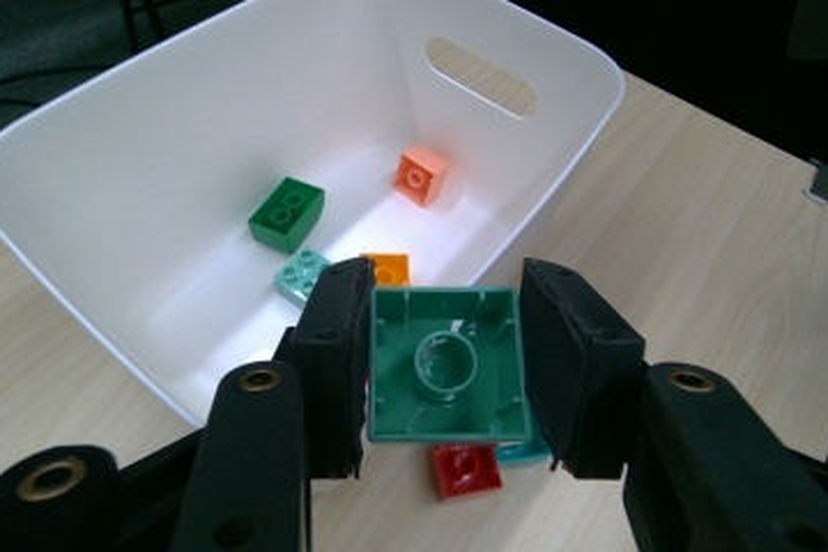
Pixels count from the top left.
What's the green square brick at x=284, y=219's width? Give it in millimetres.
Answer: 37 mm
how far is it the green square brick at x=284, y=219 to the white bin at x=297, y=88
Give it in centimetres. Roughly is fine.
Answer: 9 cm
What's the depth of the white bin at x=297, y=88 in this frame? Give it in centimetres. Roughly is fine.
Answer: 31 cm
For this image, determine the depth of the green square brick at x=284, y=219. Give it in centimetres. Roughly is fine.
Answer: 34 cm
